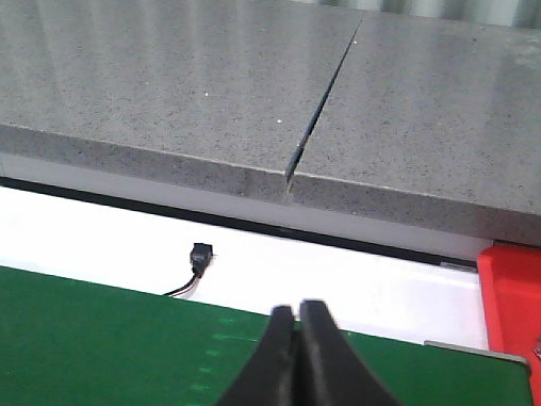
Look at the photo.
Of the surface at column 473, row 129 and the surface at column 470, row 315, the one with the larger depth is the surface at column 473, row 129.
Of the surface at column 393, row 182 and the surface at column 482, row 45, the more remote from the camera is the surface at column 482, row 45.
From the surface at column 470, row 315 to the surface at column 393, row 182 it is 0.151 meters.
The scene depth at the surface at column 381, row 7 is 1.025 meters.
By my estimate, the surface at column 507, row 343 is 0.482 meters from the camera.
The Euclidean distance from the surface at column 473, row 129 to the surface at column 482, row 45 measures 0.322 meters.
